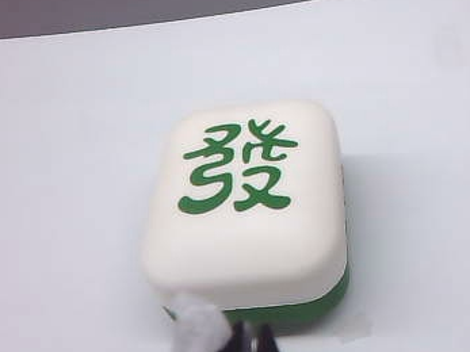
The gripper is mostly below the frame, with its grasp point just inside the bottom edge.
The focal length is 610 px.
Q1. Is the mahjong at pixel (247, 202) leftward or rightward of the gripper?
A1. left

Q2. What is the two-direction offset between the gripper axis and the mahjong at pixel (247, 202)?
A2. left: 0.019 m / down: 0.090 m

